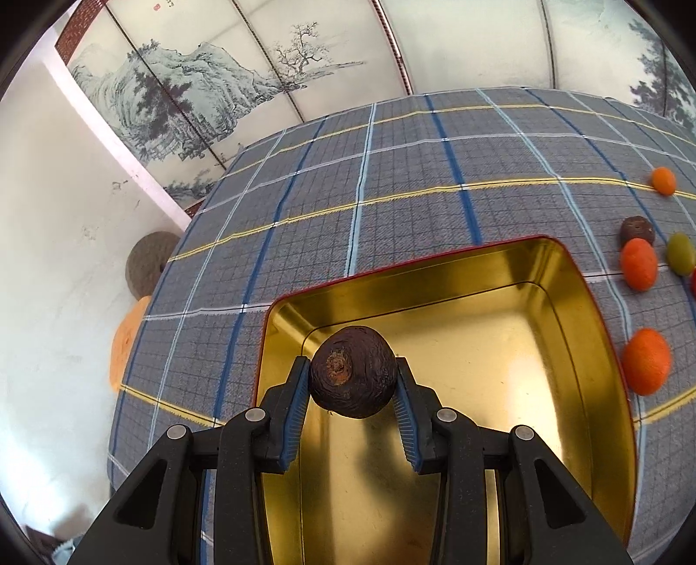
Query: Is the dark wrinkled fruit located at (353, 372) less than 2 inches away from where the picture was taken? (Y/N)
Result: N.
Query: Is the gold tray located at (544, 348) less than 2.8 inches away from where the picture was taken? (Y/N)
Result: N.
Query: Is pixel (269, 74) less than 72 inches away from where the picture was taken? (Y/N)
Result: Y.
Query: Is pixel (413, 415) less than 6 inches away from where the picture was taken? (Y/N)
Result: Y.
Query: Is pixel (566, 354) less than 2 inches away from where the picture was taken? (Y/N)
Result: N.
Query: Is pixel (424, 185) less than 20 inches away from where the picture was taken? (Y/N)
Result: Y.
